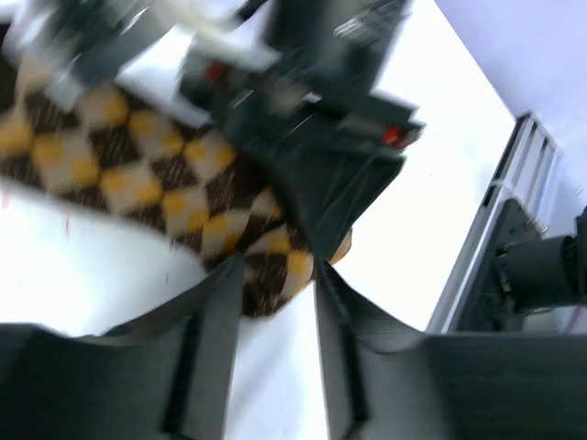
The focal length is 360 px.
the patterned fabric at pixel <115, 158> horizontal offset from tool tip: left by 0.089 m
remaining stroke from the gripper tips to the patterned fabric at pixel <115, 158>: 0.065 m
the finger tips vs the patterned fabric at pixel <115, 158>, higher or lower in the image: lower
